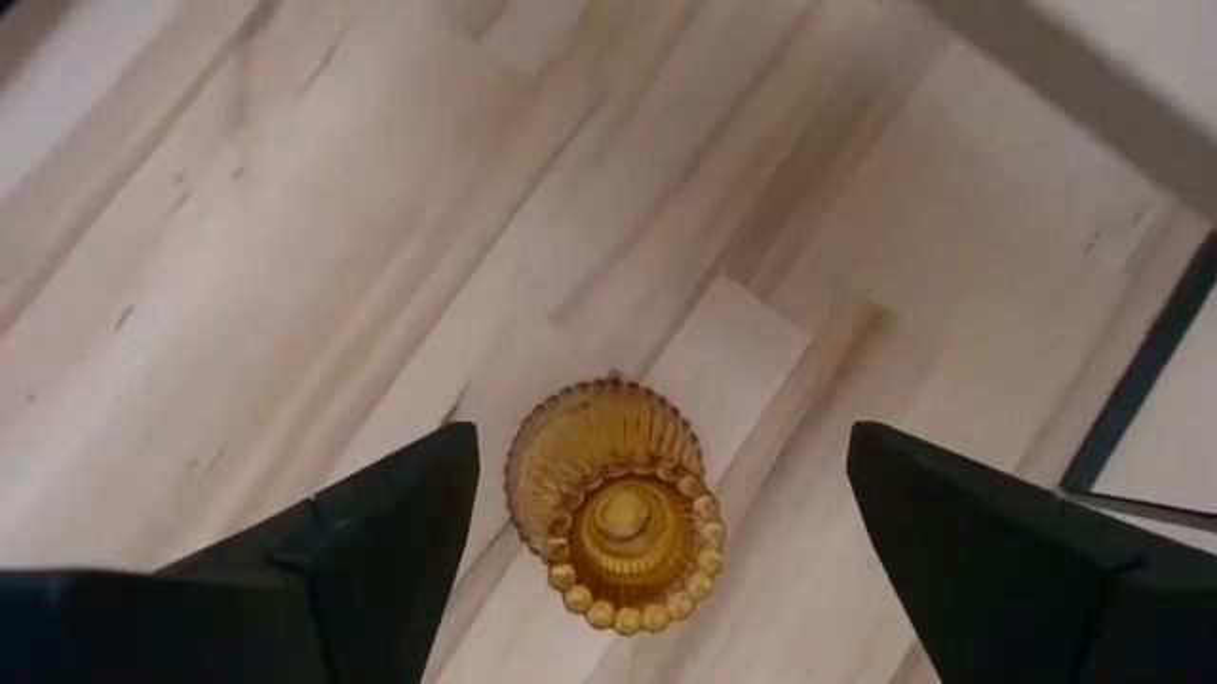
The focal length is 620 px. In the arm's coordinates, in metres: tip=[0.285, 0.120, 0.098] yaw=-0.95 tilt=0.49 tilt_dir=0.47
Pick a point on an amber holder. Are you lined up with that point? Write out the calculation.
Amber holder: at (613, 502)
Where the gripper would land: (620, 444)
Error right in the image ≈ -0.007 m
Error up in the image ≈ -0.012 m
Image right, in the arm's axes = (cos(yaw), sin(yaw)) = (cos(-0.95), sin(-0.95)) = (0.582, -0.813)
Image up, in the arm's axes = (-sin(yaw), cos(yaw)) = (0.813, 0.582)
Move = error right × image right + error up × image up = -0.007 × (0.582, -0.813) + (-0.012) × (0.813, 0.582) = (-0.014, -0.001) m
Goal = tip + move = (0.285, 0.120) + (-0.014, -0.001) = (0.271, 0.119) m
Distance to move = √((-0.014)² + (-0.001)²) = 0.014 m
Lined up (within 0.02 m)? 0.014 < 0.02, so yes
